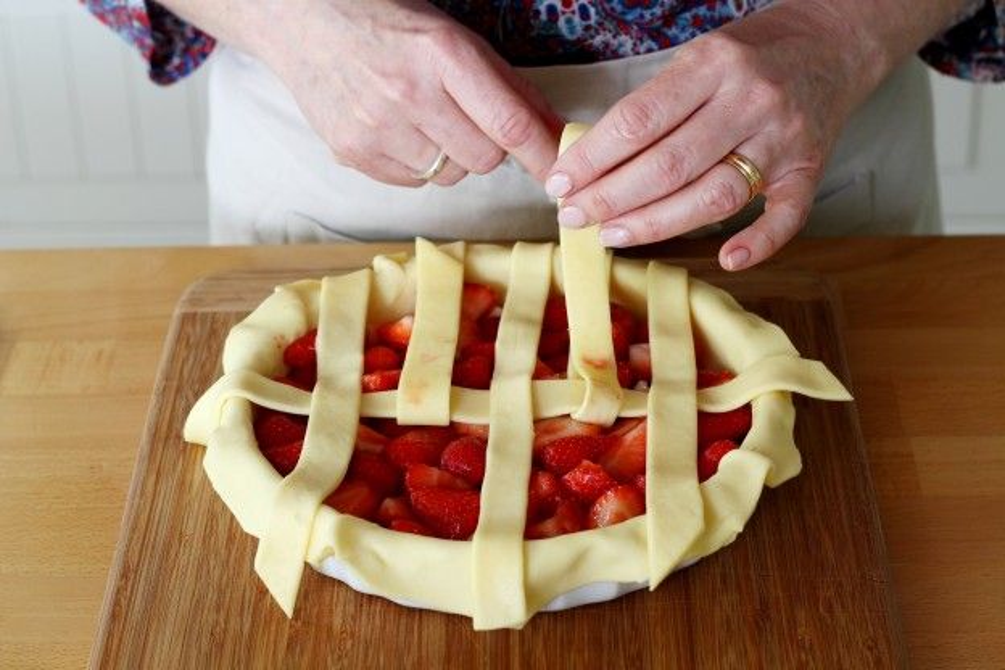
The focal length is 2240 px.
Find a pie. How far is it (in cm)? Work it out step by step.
Position in the image: (500, 424)
Edges: (186, 438), (847, 395)
Size in the image = √((847 - 186)² + (438 - 395)²) = 662 px
Physical size ≈ 28.5 cm
Distance from the camera = focal length · physical size / size in the image = 2240 · 28.5 / 662 = 96.4 cm
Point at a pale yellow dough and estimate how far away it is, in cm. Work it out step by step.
Position in the image: (509, 467)
Edges: (186, 438), (847, 395)
Size in the image = √((847 - 186)² + (438 - 395)²) = 662 px
Physical size ≈ 27.7 cm
Distance from the camera = focal length · physical size / size in the image = 2240 · 27.7 / 662 = 93.7 cm
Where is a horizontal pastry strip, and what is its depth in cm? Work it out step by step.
Position in the image: (545, 393)
Edges: (192, 413), (839, 384)
Size in the image = √((839 - 192)² + (413 - 384)²) = 648 px
Physical size ≈ 28.0 cm
Distance from the camera = focal length · physical size / size in the image = 2240 · 28.0 / 648 = 96.8 cm
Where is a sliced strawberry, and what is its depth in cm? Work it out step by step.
Position in the image: (448, 511)
Edges: (413, 500), (477, 521)
Size in the image = √((477 - 413)² + (521 - 500)²) = 67 px
Physical size ≈ 2.8 cm
Distance from the camera = focal length · physical size / size in the image = 2240 · 2.8 / 67 = 93.6 cm
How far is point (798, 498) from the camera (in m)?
0.960
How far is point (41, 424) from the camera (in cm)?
103.0
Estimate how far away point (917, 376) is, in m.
1.046
